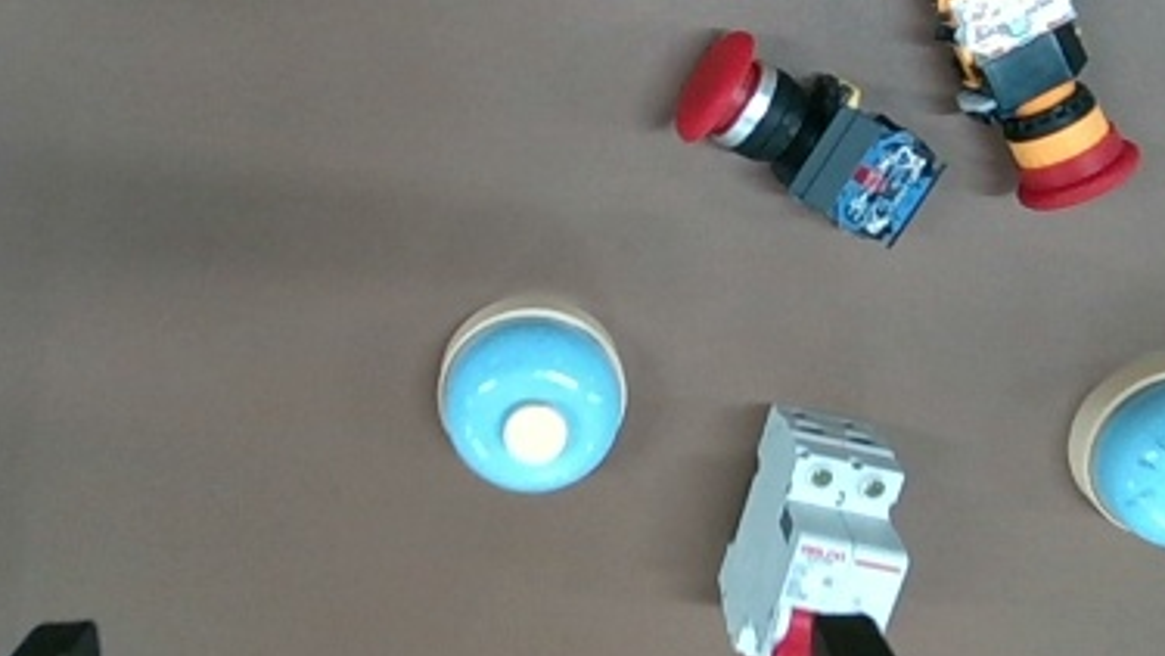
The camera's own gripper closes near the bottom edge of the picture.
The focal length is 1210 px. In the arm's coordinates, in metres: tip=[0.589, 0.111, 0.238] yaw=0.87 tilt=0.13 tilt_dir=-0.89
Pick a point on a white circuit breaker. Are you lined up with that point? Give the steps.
White circuit breaker: at (815, 551)
Going straight down, the gripper lands at: (513, 197)
Error right in the image ≈ 0.093 m
Error up in the image ≈ -0.097 m
Image right, in the arm's axes = (cos(yaw), sin(yaw)) = (cos(0.87), sin(0.87)) = (0.645, 0.764)
Image up, in the arm's axes = (-sin(yaw), cos(yaw)) = (-0.764, 0.645)
Move = error right · image right + error up · image up = 0.093 · (0.645, 0.764) + (-0.097) · (-0.764, 0.645) = (0.134, 0.008) m
Goal = tip + move = (0.589, 0.111) + (0.134, 0.008) = (0.723, 0.119) m
Distance to move = √(0.134² + 0.008²) = 0.134 m
Lined up (within 0.02 m)? 0.134 ≥ 0.02, so no
